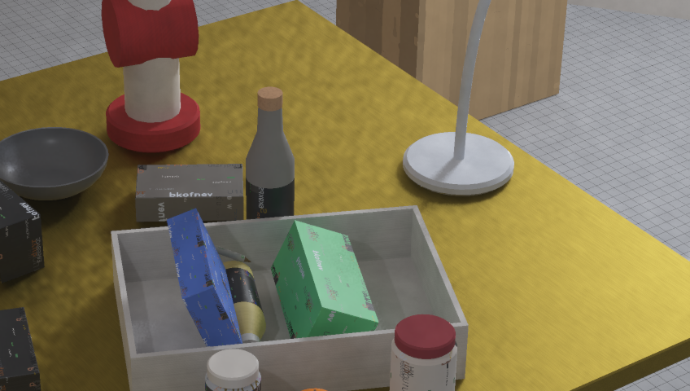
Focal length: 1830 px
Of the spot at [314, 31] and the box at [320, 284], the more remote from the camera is the spot at [314, 31].
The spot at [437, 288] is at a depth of 7.1 feet.
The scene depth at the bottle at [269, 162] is 7.3 feet.
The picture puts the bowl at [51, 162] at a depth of 8.1 feet.
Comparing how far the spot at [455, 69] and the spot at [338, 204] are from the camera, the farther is the spot at [455, 69].
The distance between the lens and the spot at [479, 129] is 8.5 feet.
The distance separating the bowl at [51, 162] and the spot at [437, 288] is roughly 2.0 feet.
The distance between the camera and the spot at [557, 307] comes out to 7.3 feet.
